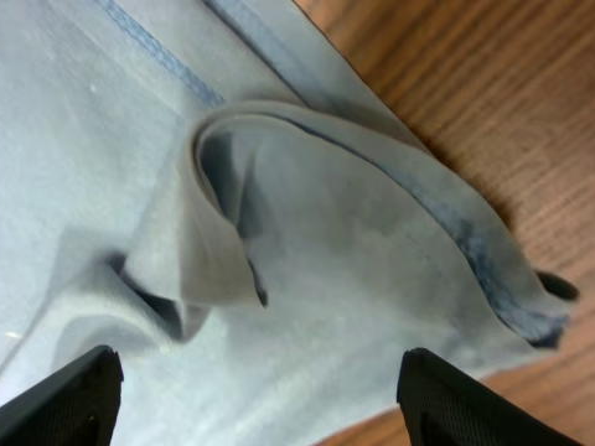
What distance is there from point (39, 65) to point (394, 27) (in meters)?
0.103

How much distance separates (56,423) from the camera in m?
0.063

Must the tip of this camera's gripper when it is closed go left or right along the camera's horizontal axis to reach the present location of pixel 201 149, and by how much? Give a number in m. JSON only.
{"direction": "left", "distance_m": 0.019}

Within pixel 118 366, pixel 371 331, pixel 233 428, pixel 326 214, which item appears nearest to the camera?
pixel 118 366

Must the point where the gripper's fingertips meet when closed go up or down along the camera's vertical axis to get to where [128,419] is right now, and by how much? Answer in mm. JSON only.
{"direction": "down", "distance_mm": 64}

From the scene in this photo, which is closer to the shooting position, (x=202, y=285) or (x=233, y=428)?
(x=202, y=285)

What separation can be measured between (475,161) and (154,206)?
0.098 metres

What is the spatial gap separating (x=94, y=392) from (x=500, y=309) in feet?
0.389

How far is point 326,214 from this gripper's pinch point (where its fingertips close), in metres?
0.051

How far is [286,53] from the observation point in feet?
0.349

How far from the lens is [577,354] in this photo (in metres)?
0.142

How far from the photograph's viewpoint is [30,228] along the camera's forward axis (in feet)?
0.476

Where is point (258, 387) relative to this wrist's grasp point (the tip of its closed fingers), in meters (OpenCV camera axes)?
(-0.008, 0.036, 0.076)

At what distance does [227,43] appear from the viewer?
0.349ft

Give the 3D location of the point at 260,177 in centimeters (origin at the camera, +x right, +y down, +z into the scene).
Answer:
(-1.1, -1.4, 12.2)

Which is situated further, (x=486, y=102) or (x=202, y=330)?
(x=202, y=330)

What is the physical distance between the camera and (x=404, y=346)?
149 mm

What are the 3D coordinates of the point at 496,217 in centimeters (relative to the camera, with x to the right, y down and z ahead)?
(5.5, -0.2, 11.8)

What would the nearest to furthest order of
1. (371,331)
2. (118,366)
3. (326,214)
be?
(118,366) < (326,214) < (371,331)

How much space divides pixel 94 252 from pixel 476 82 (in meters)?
0.137

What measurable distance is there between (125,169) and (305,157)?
0.060 m

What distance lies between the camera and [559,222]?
12.1 centimetres

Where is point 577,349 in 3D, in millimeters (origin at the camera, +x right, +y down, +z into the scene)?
(92, 42, 142)

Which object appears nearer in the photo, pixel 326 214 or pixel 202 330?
pixel 326 214

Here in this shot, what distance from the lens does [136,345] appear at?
0.535 ft

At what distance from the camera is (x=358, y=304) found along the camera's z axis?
0.141 meters

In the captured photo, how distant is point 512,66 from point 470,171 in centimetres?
2.8
